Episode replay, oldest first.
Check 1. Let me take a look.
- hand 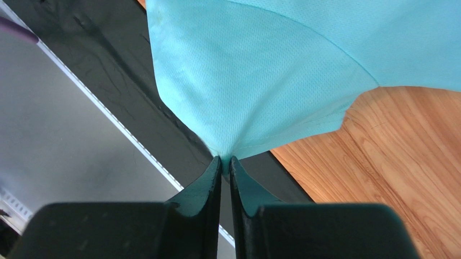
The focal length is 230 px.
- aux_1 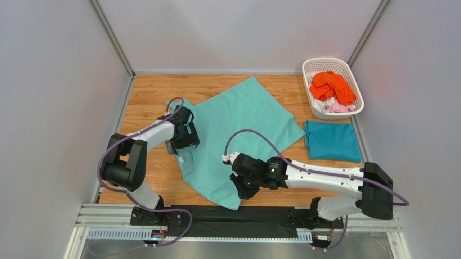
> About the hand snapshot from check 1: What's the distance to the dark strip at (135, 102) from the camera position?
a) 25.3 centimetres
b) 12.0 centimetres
a
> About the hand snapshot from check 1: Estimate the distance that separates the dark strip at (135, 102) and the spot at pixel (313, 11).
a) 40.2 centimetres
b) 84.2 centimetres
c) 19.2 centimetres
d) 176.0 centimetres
c
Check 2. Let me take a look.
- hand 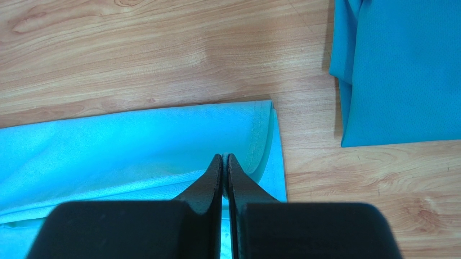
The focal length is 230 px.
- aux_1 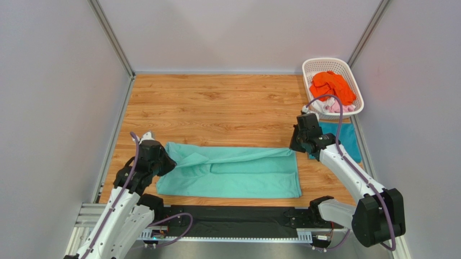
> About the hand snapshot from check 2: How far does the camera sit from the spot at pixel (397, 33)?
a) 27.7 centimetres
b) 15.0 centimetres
b
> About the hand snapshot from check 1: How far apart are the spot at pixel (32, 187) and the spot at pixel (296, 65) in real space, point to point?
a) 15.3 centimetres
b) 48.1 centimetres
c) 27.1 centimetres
b
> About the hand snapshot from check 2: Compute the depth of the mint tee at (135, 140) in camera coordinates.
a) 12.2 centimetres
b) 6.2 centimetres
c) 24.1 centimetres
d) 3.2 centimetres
c
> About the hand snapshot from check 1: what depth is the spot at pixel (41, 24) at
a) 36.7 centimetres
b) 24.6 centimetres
b
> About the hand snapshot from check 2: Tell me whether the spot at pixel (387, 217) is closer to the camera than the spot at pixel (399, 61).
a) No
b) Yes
a
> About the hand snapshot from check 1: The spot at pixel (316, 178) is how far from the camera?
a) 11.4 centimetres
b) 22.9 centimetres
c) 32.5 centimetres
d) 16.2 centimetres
b
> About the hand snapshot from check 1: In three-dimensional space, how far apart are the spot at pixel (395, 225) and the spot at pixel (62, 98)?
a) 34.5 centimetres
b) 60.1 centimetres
a
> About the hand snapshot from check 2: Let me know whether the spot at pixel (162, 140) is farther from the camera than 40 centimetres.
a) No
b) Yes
a
